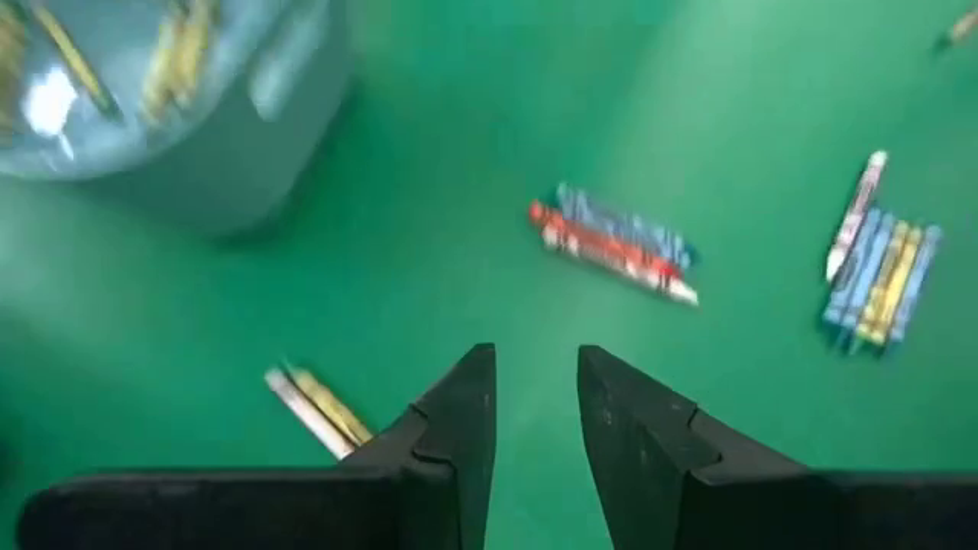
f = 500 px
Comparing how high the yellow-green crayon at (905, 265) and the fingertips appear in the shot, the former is higher.
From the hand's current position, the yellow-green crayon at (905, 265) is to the right.
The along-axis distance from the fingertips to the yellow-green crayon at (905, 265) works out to 17.6 cm.
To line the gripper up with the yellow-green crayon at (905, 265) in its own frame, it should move 22.9 cm right and 3.4 cm down.
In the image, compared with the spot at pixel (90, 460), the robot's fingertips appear higher.
